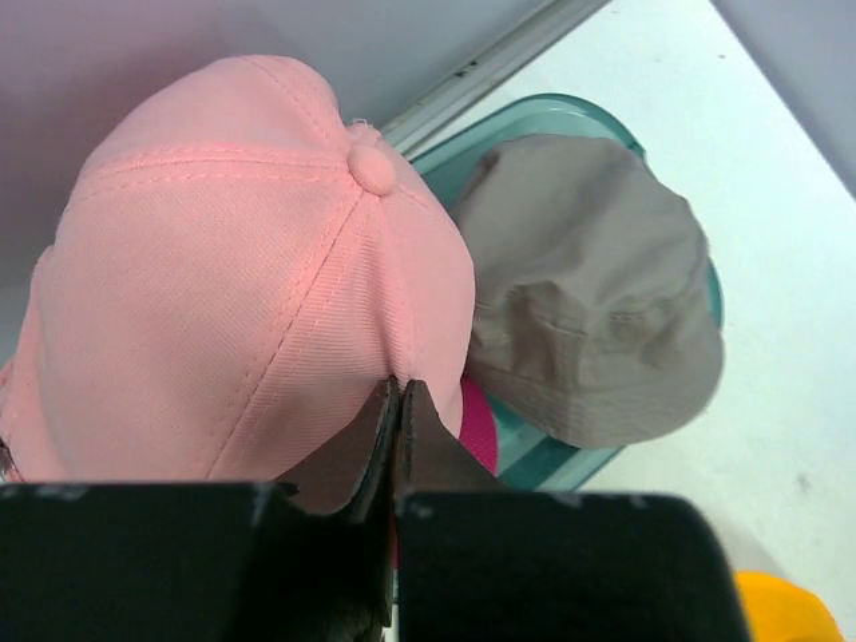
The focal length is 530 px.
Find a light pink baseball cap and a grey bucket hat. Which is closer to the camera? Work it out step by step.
Light pink baseball cap: pixel (250, 264), depth ≈ 12.3 cm
Grey bucket hat: pixel (595, 340), depth ≈ 30.5 cm
Compare the depths: 12.3 < 30.5
Closer: light pink baseball cap
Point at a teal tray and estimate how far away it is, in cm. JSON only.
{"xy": [537, 460], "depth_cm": 39.7}
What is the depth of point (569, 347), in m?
0.308
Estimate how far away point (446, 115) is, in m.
0.481
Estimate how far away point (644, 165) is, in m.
0.311
